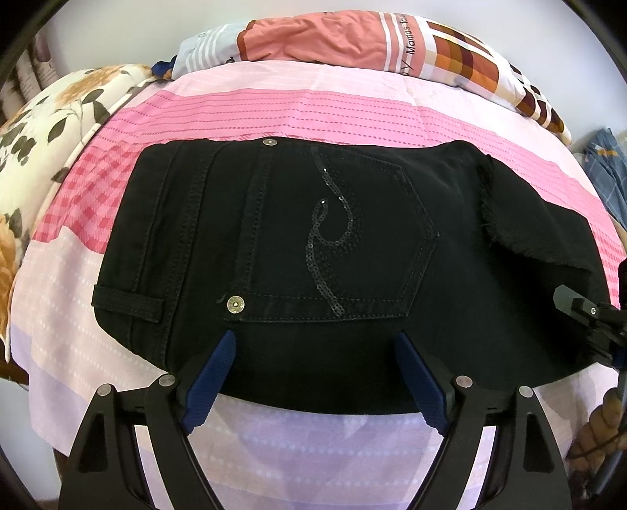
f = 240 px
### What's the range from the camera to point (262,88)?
27.8 centimeters

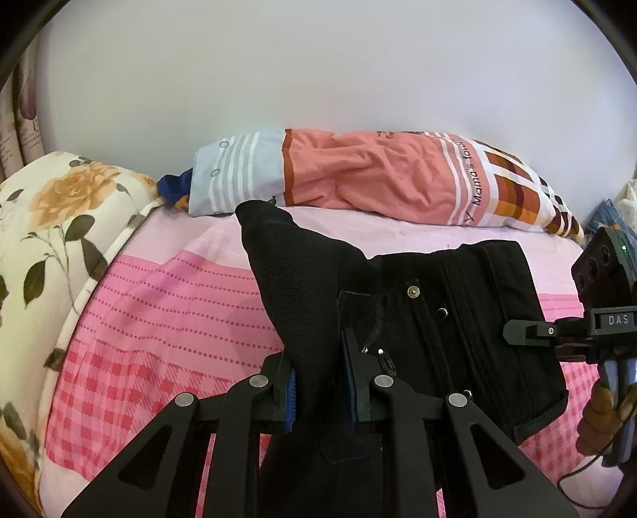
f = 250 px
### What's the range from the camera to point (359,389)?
7.2 centimeters

